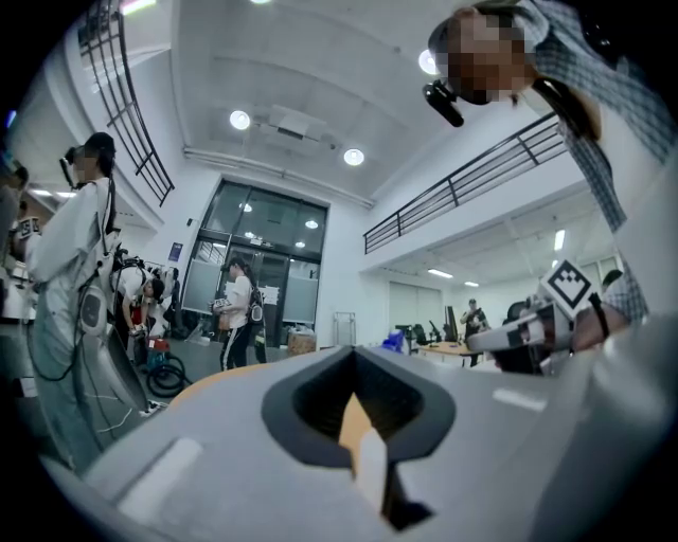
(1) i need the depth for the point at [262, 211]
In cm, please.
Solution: Maybe 340.6 cm.
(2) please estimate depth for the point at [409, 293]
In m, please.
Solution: 4.433 m, roughly.
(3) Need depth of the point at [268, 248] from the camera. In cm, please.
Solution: About 331.5 cm from the camera.
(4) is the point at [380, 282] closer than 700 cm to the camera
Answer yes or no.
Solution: yes
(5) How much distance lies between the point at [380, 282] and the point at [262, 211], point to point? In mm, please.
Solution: About 3423 mm apart.
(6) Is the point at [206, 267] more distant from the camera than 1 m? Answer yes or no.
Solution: yes
